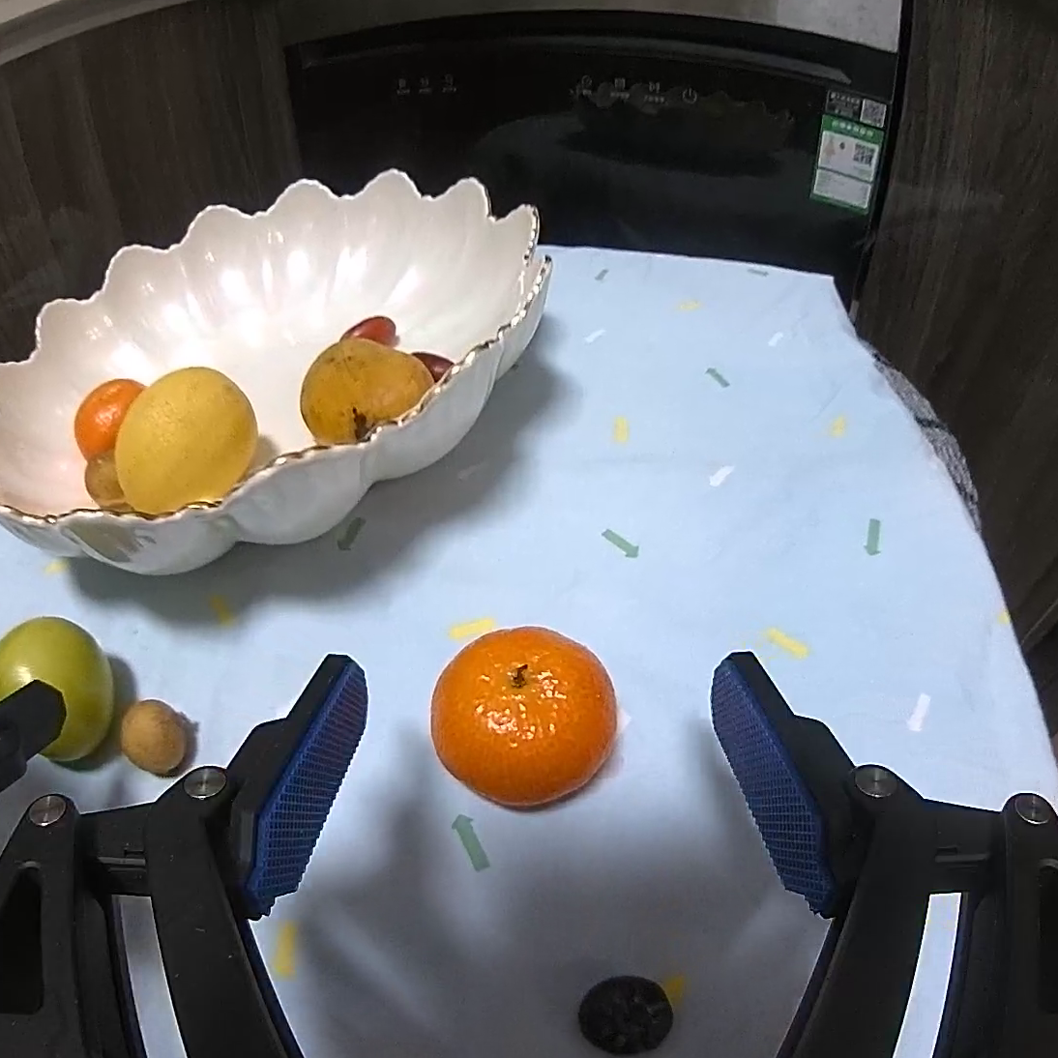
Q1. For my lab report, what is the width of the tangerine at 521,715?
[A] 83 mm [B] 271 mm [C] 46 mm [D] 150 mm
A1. C

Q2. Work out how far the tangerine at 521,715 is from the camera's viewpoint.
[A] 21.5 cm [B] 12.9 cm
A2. B

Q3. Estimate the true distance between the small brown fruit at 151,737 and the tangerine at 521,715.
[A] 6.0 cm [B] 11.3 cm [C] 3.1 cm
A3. B

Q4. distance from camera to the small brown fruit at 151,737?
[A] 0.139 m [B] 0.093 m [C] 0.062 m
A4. A

